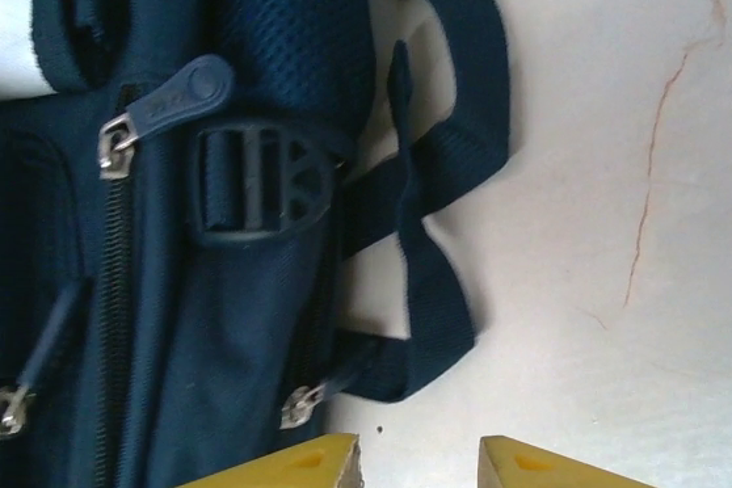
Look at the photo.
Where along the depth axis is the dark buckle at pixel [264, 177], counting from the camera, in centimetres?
13.3 centimetres
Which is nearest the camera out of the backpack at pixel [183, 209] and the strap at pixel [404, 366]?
the backpack
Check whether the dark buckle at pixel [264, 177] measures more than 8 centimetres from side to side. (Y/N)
N
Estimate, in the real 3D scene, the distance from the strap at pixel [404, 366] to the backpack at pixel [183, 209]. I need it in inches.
3.5 inches
